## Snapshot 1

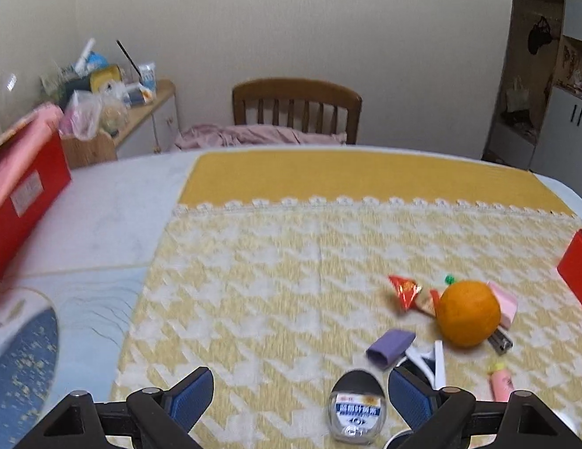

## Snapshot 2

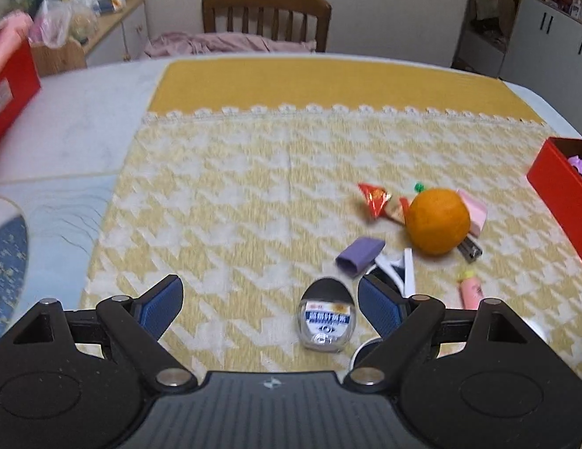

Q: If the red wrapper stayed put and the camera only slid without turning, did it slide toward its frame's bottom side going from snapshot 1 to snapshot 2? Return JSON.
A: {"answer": "yes"}
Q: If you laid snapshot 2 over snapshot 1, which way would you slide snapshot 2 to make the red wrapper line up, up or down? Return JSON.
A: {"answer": "down"}
